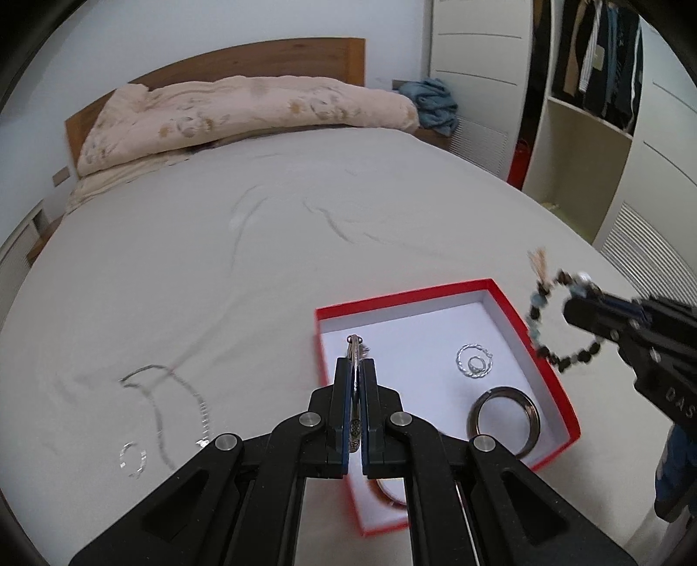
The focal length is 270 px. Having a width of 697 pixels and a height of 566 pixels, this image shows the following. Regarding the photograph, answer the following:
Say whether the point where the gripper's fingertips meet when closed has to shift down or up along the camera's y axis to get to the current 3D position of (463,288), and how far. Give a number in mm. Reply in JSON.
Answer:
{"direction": "up", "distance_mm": 42}

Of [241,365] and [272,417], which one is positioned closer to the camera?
[272,417]

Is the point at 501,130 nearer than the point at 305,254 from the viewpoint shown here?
No

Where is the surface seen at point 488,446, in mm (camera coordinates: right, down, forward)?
(39, 44, 62)

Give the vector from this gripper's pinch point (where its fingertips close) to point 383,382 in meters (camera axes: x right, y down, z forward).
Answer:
(0.028, 0.047, 0.110)

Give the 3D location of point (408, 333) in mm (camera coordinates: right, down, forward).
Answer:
(59, 41, 277)

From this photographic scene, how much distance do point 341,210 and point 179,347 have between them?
350 mm

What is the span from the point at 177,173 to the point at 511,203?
3.361 ft

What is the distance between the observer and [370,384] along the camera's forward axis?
0.098 meters

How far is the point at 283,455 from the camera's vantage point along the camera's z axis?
62 millimetres

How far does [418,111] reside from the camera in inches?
50.17

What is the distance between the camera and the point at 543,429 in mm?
188

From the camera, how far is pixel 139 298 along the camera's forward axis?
310mm

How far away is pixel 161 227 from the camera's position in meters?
0.448

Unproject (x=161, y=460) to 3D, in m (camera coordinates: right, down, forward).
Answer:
(-0.182, 0.158, 0.168)

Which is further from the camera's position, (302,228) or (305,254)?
(302,228)

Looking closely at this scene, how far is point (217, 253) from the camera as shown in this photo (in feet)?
1.248

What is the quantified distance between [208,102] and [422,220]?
1068 millimetres

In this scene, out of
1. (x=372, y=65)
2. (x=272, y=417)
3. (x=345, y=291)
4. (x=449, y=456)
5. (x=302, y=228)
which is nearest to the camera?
(x=449, y=456)

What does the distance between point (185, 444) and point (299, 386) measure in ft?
0.431

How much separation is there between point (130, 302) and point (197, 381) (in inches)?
8.18

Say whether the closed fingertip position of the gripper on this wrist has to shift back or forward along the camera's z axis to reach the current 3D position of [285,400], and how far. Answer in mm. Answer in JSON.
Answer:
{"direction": "forward", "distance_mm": 98}

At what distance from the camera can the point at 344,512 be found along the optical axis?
0.160m

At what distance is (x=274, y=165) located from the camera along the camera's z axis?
2.172 feet

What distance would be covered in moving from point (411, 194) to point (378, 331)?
36.5 centimetres

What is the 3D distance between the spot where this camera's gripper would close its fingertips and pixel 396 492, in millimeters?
134

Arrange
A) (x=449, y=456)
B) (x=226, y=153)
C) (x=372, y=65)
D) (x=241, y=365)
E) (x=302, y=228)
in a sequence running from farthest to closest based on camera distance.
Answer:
1. (x=372, y=65)
2. (x=226, y=153)
3. (x=302, y=228)
4. (x=241, y=365)
5. (x=449, y=456)
